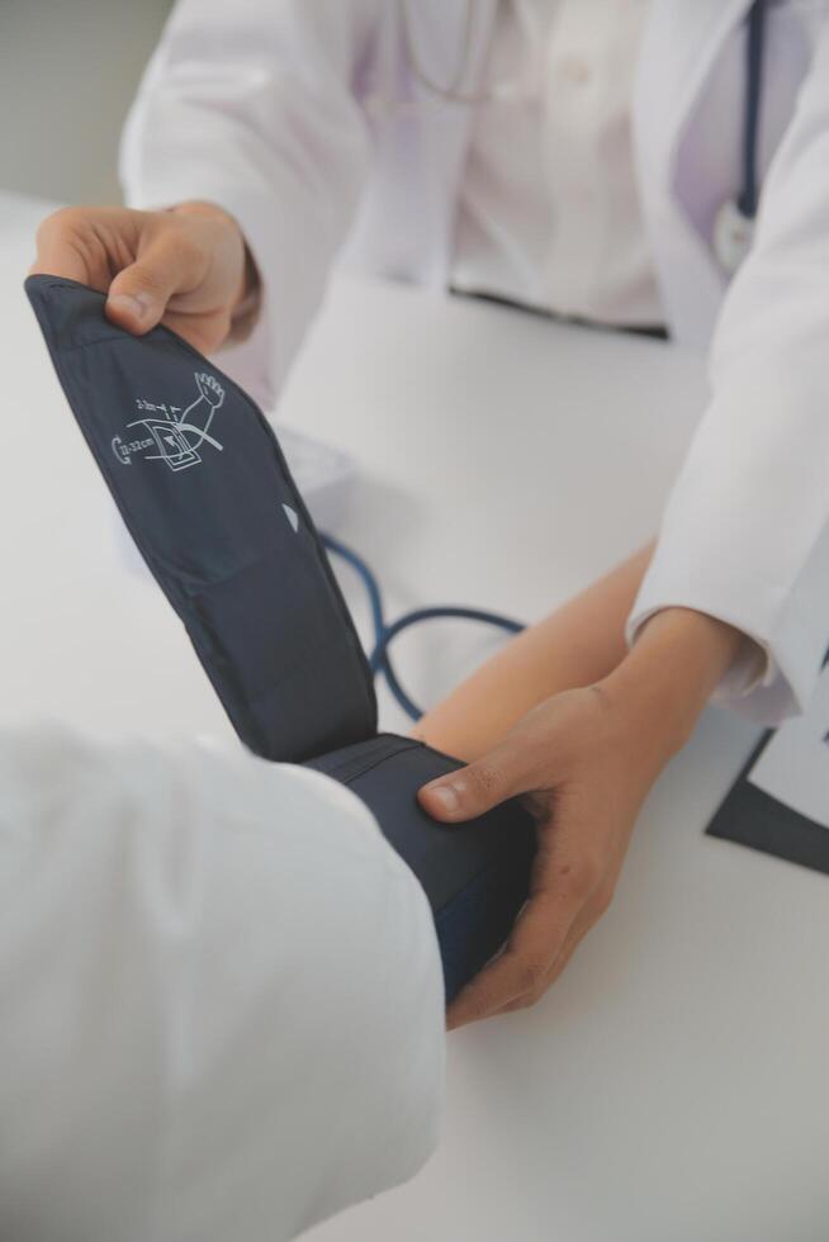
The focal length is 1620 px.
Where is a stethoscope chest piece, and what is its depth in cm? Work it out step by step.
Location: (732, 236)
Edge pixels: (730, 275), (733, 199)
Span in the image = sqrt((733 - 730)^2 + (275 - 199)^2) = 76 px
Real span ≈ 4.3 cm
Depth = focal length * real span / span in the image = 1620 * 4.3 / 76 = 91.7 cm
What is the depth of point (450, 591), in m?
0.792
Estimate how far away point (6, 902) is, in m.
0.423
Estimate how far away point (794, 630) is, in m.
0.694
